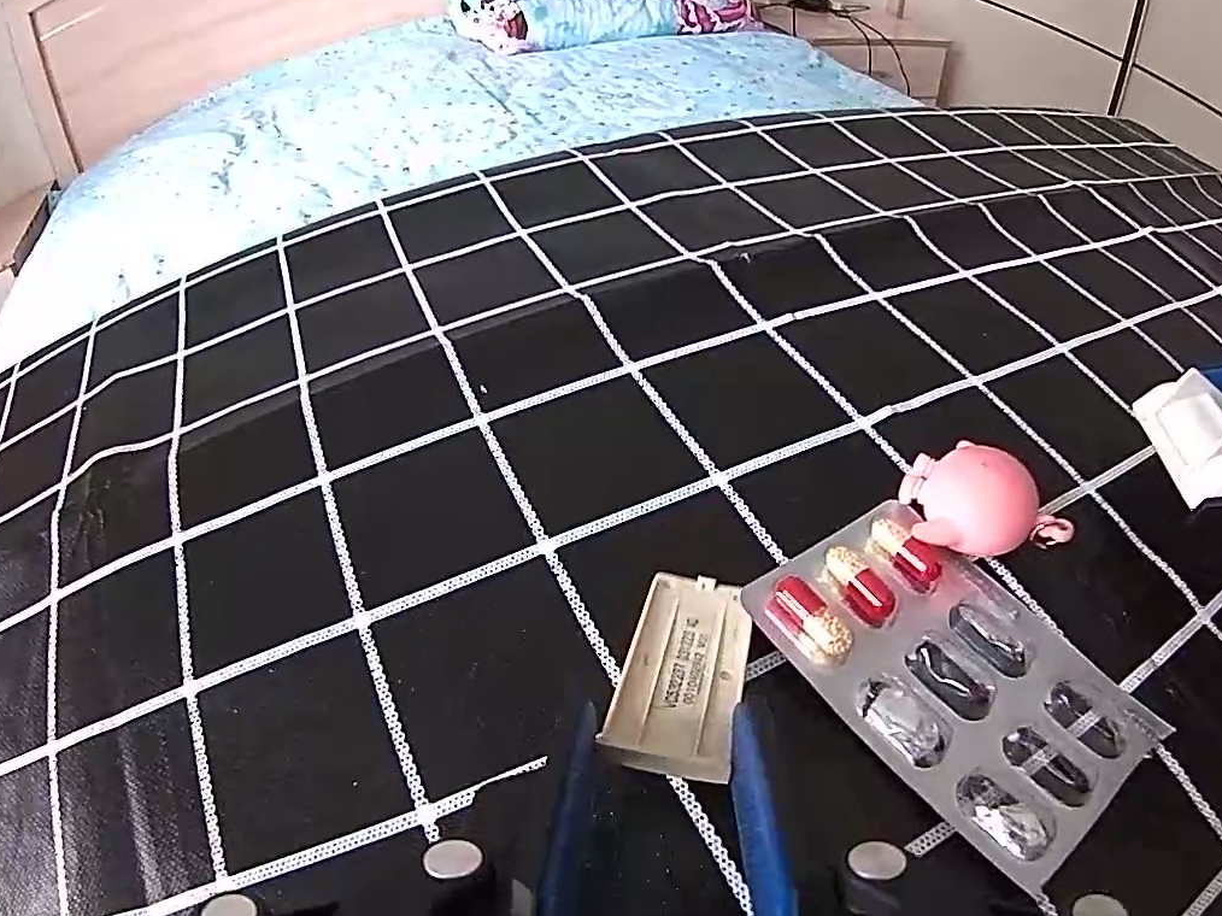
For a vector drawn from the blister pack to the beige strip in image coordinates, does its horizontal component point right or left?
Left
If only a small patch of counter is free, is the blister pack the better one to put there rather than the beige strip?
No
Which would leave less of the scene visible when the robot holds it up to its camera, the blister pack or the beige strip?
The blister pack
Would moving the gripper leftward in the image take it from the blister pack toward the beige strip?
Yes
